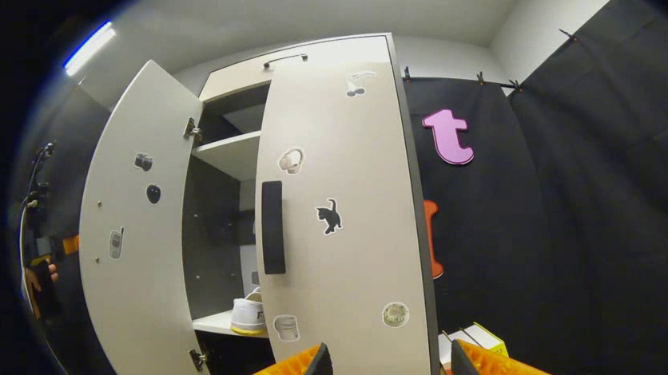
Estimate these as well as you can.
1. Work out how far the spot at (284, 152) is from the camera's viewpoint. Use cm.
48.3 centimetres from the camera.
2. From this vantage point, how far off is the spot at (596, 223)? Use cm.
About 50.4 centimetres.
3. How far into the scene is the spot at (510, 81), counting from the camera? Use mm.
I'd say 1021 millimetres.
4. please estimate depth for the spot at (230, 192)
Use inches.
30.1 inches, roughly.
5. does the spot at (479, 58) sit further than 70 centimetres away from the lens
Yep
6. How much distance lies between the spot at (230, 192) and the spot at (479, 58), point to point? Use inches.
Approximately 82.8 inches.
